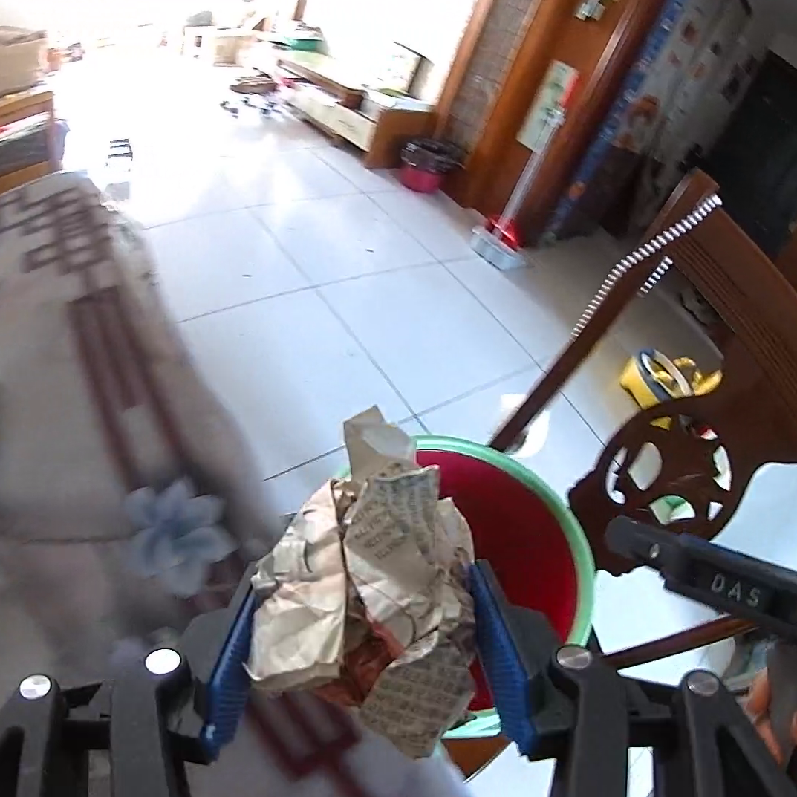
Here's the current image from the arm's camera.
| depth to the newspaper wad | 9.1 centimetres |
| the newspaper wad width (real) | 4.7 centimetres |
